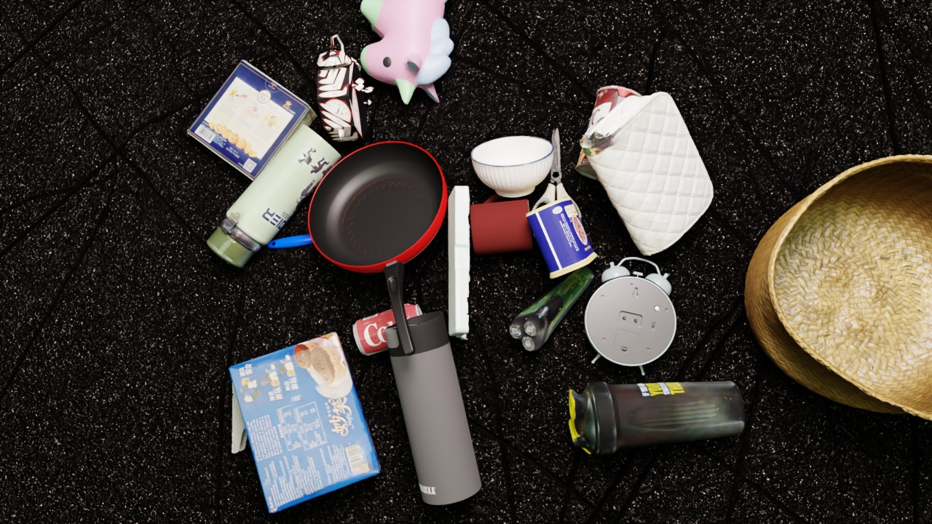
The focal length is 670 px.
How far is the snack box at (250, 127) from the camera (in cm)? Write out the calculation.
Edge pixels: (279, 84), (222, 159)
Actual span across the view ≈ 14.8 cm
Span in pixels = sqrt((279 - 222)^2 + (159 - 84)^2) = 94 px
Distance = focal length * actual span / span in pixels = 670 * 14.8 / 94 = 105.5 cm
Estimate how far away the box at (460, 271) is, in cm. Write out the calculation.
Edge pixels: (459, 185), (458, 337)
Actual span across the view ≈ 21.1 cm
Span in pixels = sqrt((459 - 458)^2 + (337 - 185)^2) = 152 px
Distance = focal length * actual span / span in pixels = 670 * 21.1 / 152 = 93.0 cm
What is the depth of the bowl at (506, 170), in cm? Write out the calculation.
Edge pixels: (471, 160), (552, 160)
Actual span across the view ≈ 11.8 cm
Span in pixels = 552 - 471 = 81 px
Distance = focal length * actual span / span in pixels = 670 * 11.8 / 81 = 97.6 cm
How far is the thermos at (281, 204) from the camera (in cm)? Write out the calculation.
Edge pixels: (323, 138), (221, 258)
Actual span across the view ≈ 23.5 cm
Span in pixels = sqrt((323 - 221)^2 + (258 - 138)^2) = 157 px
Distance = focal length * actual span / span in pixels = 670 * 23.5 / 157 = 100.3 cm
